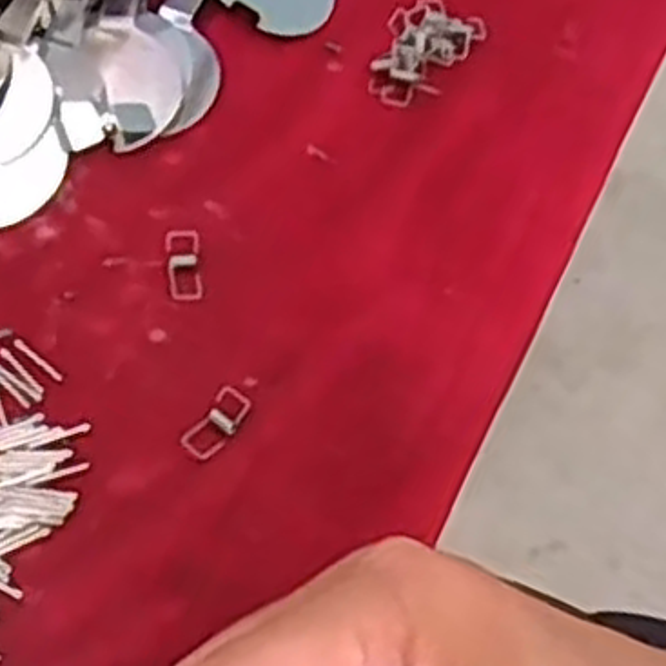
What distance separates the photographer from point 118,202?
1.341 feet

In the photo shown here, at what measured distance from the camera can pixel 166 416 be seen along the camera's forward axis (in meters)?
0.369

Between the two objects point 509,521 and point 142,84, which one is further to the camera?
point 509,521

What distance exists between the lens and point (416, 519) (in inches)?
14.21

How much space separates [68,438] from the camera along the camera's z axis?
361 millimetres

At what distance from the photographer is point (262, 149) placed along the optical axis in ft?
1.420

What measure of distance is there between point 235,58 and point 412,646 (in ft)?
0.894

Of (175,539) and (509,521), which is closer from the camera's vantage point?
(175,539)

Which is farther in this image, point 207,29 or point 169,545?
point 207,29

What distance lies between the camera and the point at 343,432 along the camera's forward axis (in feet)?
1.223

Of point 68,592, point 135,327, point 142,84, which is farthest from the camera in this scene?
point 142,84

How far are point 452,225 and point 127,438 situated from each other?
139 millimetres

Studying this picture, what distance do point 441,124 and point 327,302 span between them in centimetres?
9.2

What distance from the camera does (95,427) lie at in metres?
0.364

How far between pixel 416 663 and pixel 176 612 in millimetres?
119

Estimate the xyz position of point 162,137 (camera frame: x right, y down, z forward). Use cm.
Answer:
(-6.2, -7.1, 42.3)

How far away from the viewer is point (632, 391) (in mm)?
1260

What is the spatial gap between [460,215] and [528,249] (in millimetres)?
26

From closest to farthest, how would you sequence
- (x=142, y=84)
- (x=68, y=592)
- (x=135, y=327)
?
(x=68, y=592) < (x=135, y=327) < (x=142, y=84)

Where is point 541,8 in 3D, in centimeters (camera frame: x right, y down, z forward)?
(8.3, -13.0, 48.0)

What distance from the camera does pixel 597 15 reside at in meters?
0.482

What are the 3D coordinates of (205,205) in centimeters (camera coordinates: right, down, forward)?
(-4.4, -4.5, 41.2)

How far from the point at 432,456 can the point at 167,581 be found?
0.090m
